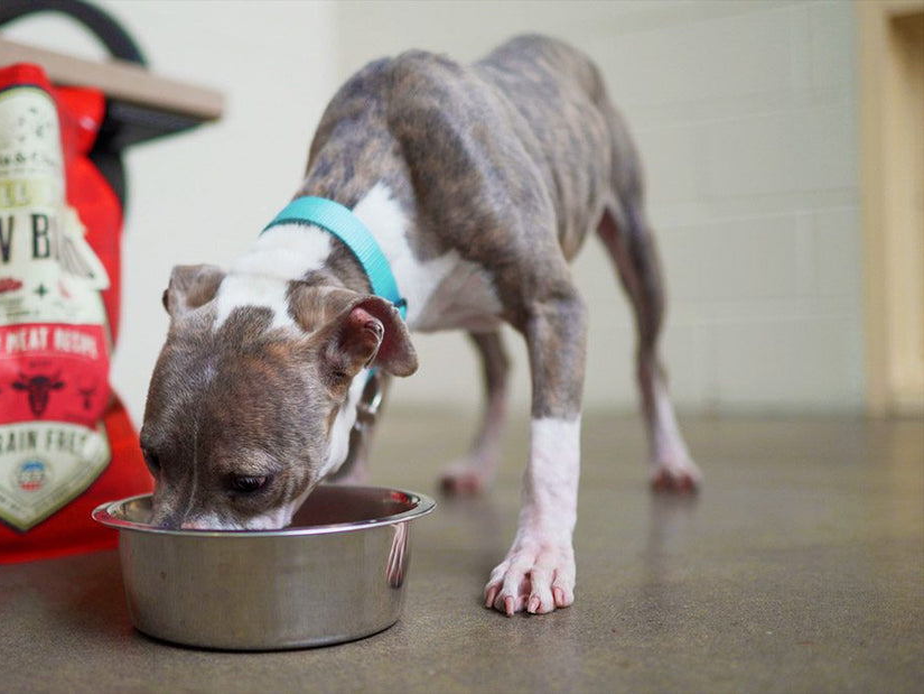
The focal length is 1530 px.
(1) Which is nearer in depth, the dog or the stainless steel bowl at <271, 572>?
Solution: The stainless steel bowl
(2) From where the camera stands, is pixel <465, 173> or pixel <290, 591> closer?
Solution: Pixel <290, 591>
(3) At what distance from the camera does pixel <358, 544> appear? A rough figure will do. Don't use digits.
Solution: Nine hundred eight millimetres
